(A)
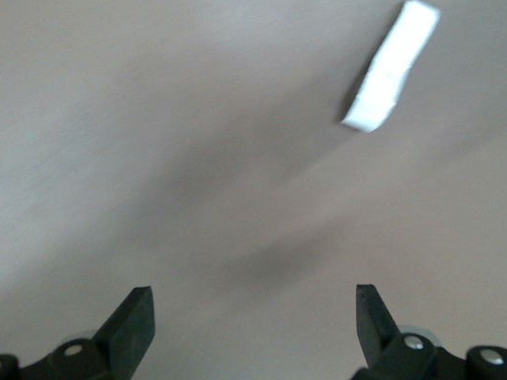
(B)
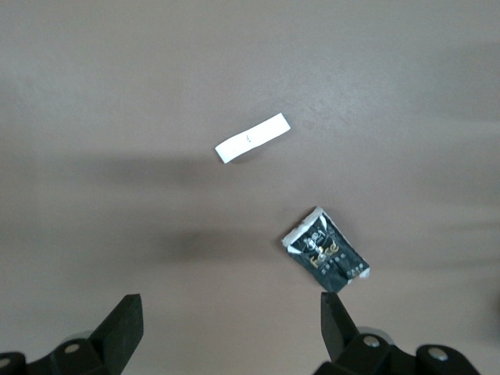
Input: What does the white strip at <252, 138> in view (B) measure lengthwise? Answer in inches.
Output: Around 2.9 inches.
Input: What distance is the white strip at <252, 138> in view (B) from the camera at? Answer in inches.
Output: Around 11.4 inches.
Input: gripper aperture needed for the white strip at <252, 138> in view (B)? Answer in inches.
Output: Around 0.7 inches.
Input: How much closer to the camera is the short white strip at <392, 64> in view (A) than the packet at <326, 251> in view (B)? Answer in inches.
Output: 3.3 inches.
